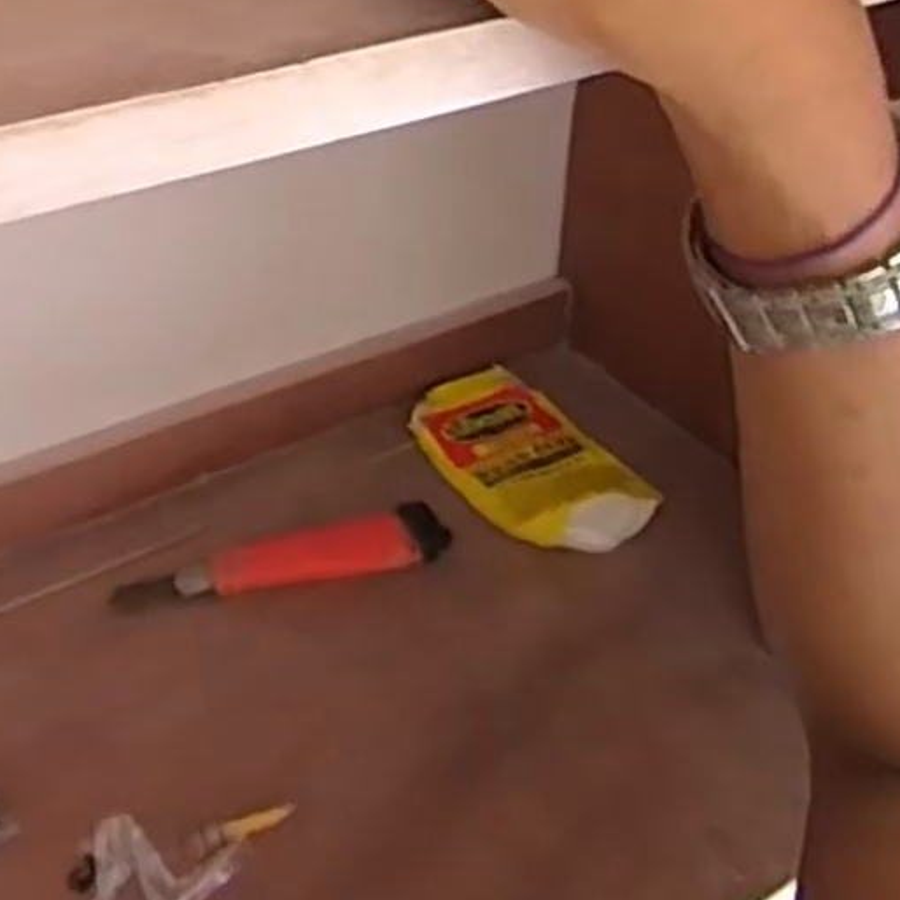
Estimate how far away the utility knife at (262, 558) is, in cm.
67.6
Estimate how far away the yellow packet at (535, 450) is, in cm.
76.1
